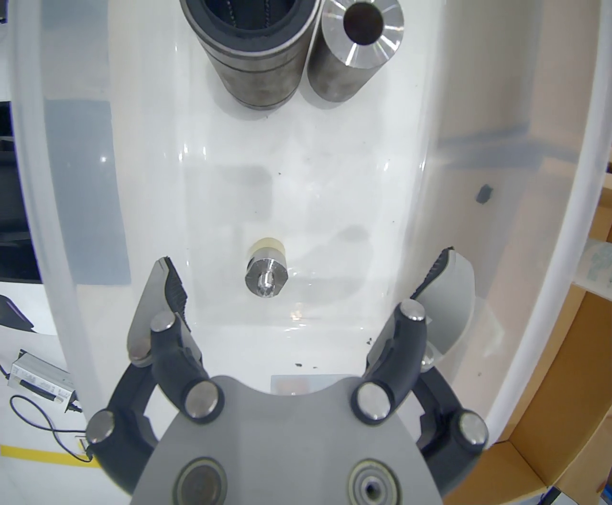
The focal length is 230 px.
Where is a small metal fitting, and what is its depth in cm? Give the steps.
Position in the image: (266, 276)
Edges: (247, 267), (287, 277)
Size in the image = √((287 - 247)² + (277 - 267)²) = 41 px
Actual size ≈ 2.4 cm
Distance = focal length × actual size / size in the image = 230 × 2.4 / 41 = 13.5 cm
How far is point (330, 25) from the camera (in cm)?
9.4
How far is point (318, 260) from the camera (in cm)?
18.1
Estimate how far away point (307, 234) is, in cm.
17.4
